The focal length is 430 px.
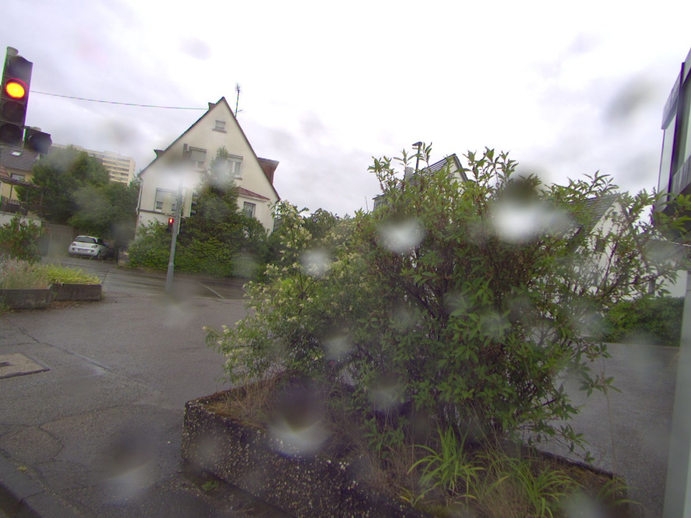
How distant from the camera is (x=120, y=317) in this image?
745cm

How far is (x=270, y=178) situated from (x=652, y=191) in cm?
2855

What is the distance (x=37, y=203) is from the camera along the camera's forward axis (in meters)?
36.3

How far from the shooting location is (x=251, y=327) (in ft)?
26.2

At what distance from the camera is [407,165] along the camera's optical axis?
257 centimetres

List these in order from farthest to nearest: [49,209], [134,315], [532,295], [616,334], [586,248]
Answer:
[49,209] > [134,315] > [586,248] > [616,334] > [532,295]

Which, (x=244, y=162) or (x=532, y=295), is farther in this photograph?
(x=244, y=162)

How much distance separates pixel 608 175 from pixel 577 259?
740 millimetres

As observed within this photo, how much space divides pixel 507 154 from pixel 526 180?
161 mm

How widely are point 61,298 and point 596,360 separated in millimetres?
8912

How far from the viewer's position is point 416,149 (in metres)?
2.44

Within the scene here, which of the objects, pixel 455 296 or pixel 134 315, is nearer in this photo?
pixel 455 296

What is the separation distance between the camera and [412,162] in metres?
2.54

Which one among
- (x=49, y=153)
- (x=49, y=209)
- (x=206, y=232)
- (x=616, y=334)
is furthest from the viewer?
(x=49, y=209)

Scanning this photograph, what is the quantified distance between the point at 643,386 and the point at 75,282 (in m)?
10.1

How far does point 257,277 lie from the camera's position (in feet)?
82.9

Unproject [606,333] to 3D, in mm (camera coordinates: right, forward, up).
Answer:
(1349, 2164, -371)

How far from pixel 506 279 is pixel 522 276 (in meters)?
0.41

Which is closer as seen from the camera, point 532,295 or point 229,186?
point 532,295

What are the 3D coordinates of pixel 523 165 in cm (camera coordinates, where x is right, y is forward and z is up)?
(92, 220, 47)

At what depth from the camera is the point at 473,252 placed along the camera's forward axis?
82.7 inches

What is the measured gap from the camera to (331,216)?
4080cm

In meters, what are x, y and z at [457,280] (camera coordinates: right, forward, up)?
(0.58, 2.18, -0.11)
